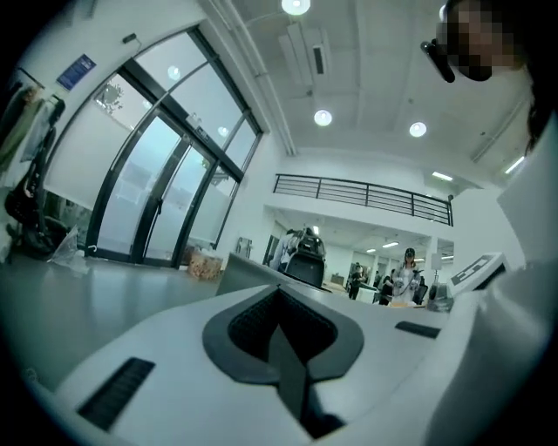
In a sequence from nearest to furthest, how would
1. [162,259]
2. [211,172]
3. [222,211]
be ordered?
[162,259] → [211,172] → [222,211]

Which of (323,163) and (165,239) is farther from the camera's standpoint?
(323,163)

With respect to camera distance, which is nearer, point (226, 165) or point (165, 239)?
point (165, 239)

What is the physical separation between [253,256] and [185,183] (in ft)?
10.608

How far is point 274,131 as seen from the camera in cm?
411.1

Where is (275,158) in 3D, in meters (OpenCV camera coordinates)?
(-0.122, -2.337, 4.622)

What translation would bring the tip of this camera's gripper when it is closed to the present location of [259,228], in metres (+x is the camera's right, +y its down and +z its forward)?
(-0.678, 0.189, 4.510)

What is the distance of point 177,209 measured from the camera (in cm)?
219.5

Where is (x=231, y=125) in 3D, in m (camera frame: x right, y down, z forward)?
(-1.200, -2.466, 2.846)

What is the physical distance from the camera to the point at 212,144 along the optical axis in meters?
2.436

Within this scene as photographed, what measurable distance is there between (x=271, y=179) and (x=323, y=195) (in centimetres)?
192.7

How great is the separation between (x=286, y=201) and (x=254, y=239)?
1.698 metres

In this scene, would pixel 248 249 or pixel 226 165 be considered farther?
pixel 248 249

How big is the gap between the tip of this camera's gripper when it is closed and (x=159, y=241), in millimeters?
2905

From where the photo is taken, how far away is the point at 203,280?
235.1 centimetres

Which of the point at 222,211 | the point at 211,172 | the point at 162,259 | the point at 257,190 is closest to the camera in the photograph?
the point at 162,259

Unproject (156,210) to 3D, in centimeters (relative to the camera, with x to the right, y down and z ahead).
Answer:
(-211.2, -19.9, 180.9)

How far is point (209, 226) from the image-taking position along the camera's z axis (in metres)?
3.042

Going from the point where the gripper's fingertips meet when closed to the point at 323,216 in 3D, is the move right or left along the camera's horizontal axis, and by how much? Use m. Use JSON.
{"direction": "right", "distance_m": 1.450}

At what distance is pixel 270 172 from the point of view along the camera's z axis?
4.560 m

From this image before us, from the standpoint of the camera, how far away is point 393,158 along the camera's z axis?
3.706 m

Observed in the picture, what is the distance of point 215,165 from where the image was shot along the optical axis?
8.861 feet

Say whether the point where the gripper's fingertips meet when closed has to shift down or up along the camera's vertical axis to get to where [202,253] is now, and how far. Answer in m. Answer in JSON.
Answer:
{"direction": "down", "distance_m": 0.606}

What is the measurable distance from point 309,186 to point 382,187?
2.479 m

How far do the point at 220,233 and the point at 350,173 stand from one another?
4.619 m

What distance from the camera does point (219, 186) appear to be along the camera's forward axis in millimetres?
3060

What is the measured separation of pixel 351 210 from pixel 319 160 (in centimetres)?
235.2
